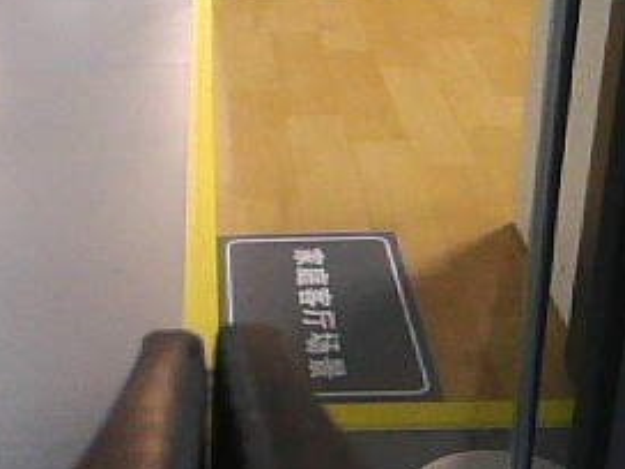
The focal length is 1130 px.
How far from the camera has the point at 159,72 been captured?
253.9 cm

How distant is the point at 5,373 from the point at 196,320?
11.41 inches

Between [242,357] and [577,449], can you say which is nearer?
[242,357]

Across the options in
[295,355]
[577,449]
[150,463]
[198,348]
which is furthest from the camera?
[295,355]

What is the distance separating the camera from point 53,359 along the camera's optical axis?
1.621 metres

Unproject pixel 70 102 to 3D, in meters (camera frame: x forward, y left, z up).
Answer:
(2.387, 0.517, 0.282)

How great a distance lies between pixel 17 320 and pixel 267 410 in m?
1.668

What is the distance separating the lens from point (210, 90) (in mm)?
2457

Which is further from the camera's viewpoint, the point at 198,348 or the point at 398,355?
the point at 398,355

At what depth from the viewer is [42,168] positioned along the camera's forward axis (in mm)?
2129

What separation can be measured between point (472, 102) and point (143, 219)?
818 mm

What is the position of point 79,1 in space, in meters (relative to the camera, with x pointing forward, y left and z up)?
(2.955, 0.619, 0.621)

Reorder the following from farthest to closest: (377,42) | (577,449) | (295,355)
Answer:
(377,42)
(295,355)
(577,449)

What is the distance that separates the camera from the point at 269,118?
2.364 m

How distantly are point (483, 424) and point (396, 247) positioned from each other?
17.73 inches

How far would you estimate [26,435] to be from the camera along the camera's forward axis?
1483 millimetres

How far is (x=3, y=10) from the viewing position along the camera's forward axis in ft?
9.486

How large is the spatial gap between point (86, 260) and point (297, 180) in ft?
1.497

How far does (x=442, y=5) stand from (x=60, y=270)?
1.504m

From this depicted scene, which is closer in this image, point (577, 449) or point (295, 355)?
point (577, 449)

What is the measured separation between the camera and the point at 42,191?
2046mm

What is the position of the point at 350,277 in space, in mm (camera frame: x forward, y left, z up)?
(1827, -60, -66)

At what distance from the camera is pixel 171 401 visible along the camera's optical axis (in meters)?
0.101
